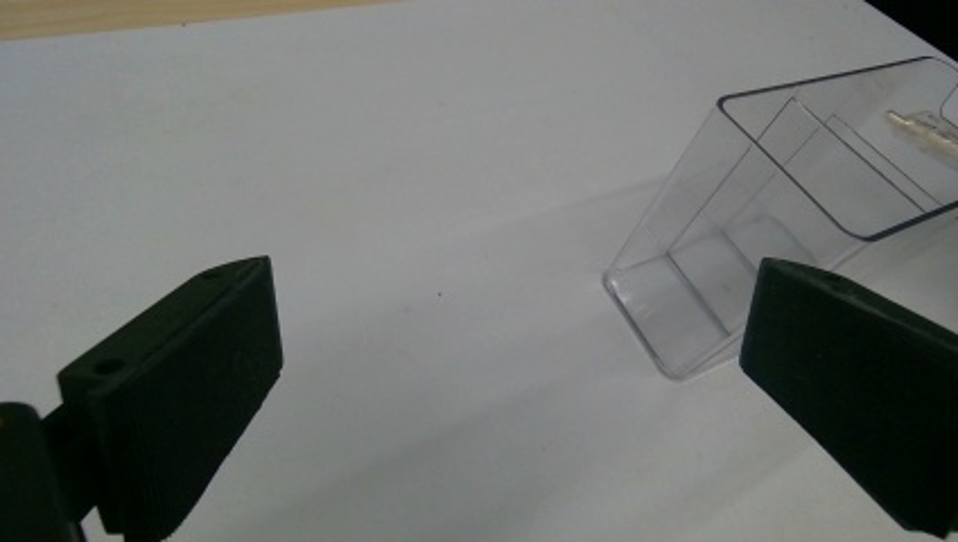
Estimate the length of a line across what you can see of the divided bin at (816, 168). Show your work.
True size ≈ 6.2 cm
Edges: (724, 97), (837, 263)
Size in pixels = √((837 − 724)² + (263 − 97)²) = 201 px
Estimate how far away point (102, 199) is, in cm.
21.7
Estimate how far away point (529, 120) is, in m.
0.29
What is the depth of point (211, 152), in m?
0.24
